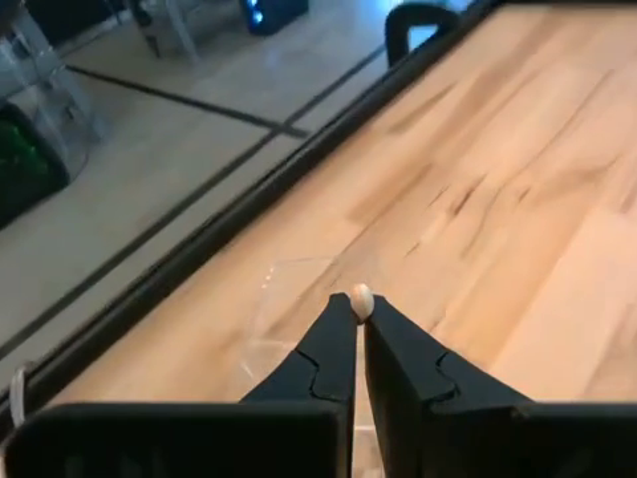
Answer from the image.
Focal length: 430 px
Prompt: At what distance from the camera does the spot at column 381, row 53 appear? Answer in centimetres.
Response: 256.6

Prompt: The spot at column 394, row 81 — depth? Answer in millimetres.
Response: 471

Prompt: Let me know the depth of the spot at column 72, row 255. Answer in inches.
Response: 79.1

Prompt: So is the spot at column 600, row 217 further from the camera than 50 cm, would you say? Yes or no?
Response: No.

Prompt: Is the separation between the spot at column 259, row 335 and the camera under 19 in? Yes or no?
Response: Yes.

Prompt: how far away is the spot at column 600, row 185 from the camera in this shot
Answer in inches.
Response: 12.0

